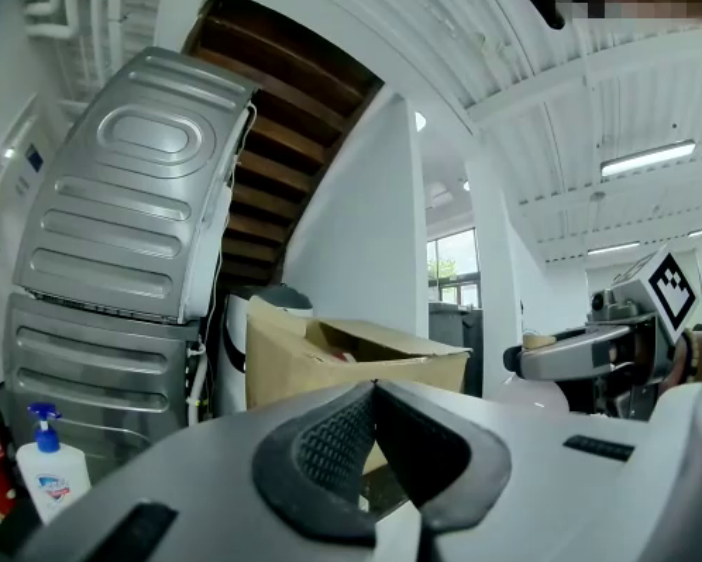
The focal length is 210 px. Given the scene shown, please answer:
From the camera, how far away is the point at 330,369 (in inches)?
14.22

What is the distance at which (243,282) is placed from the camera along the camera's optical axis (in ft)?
6.76

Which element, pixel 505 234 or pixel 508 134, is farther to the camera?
pixel 508 134

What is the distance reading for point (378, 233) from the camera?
117.4 cm

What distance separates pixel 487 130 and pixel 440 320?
186.2 cm

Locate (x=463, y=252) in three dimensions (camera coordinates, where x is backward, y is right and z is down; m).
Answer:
(-4.051, 2.321, -0.591)

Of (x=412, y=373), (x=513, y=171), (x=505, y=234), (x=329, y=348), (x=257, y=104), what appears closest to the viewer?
(x=412, y=373)

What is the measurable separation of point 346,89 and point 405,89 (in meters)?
0.40

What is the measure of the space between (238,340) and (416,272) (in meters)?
1.02

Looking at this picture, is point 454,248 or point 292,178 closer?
point 292,178

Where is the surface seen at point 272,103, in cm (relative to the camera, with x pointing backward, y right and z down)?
(-113.1, -53.4, -116.7)

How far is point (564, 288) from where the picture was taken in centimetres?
414.1

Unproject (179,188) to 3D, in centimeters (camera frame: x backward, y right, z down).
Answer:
(-44.6, -44.3, -23.6)

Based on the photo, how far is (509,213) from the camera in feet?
7.90

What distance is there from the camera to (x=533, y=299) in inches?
169.19

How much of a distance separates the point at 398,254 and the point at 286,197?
1.22m

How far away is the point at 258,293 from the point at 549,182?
347.1 cm

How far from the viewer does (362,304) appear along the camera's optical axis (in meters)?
1.17

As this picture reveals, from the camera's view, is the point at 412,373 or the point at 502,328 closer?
the point at 412,373

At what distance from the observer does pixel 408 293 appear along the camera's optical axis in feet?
3.08

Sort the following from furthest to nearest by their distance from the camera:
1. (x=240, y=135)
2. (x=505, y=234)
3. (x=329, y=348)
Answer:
(x=505, y=234) → (x=329, y=348) → (x=240, y=135)

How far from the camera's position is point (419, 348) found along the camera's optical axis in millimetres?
595

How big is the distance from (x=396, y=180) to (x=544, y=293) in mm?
6156
